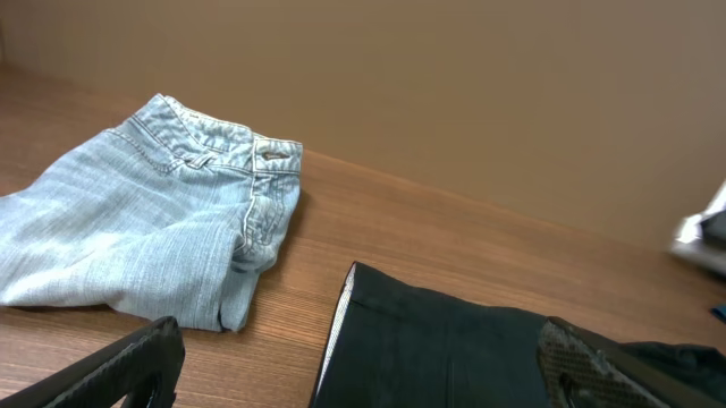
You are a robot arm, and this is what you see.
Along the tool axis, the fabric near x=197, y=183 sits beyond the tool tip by 0.28 m.
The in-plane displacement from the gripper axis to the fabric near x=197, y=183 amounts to 0.17 m to the left and 0.07 m down.
